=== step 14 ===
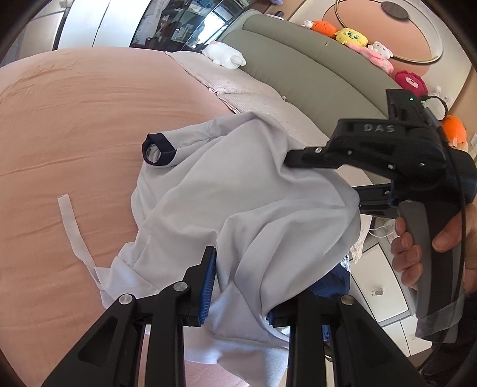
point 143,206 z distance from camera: 0.198 m.
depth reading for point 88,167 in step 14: 0.199 m.
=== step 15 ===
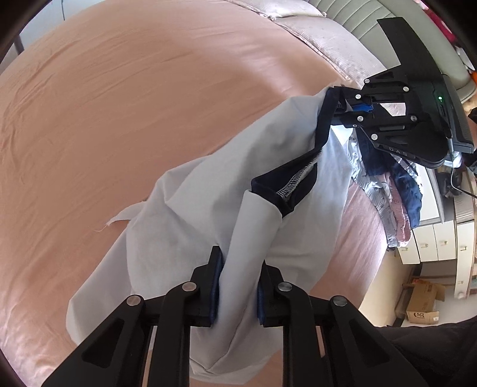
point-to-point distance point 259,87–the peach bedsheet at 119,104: 0.245 m.
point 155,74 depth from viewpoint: 0.242 m.
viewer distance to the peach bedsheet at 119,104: 0.215 m.
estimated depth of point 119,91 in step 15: 0.218 m.
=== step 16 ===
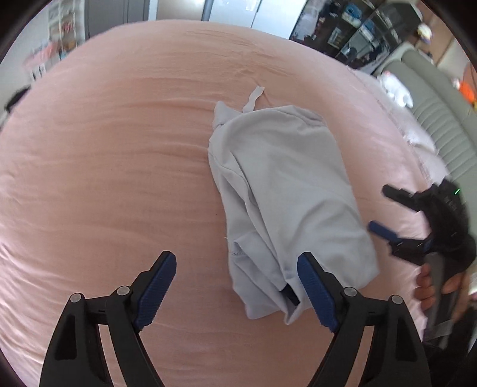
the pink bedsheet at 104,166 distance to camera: 0.194 m.
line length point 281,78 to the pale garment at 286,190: 0.412 m.
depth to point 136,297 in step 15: 0.071 m.
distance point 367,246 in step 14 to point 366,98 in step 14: 0.694 m.
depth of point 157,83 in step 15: 0.239 m.
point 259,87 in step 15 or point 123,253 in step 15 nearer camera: Point 123,253 in step 15.
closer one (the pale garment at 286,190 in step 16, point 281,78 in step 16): The pale garment at 286,190 in step 16.
